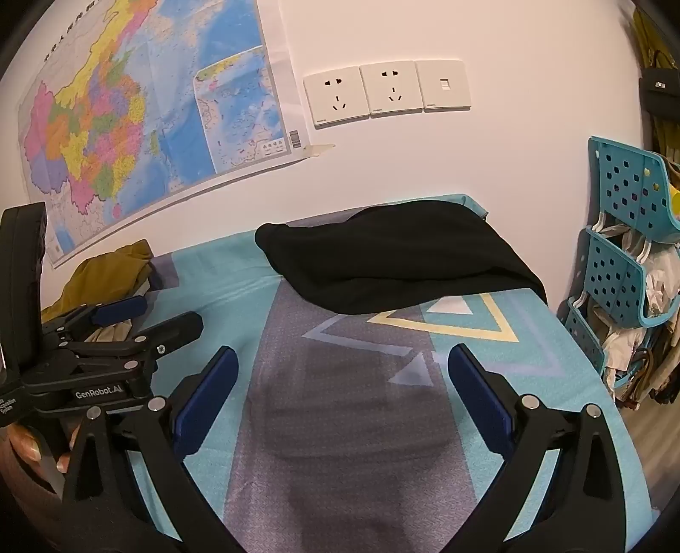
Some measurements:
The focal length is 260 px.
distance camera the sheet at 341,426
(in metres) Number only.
0.168
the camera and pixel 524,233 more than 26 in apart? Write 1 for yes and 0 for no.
0
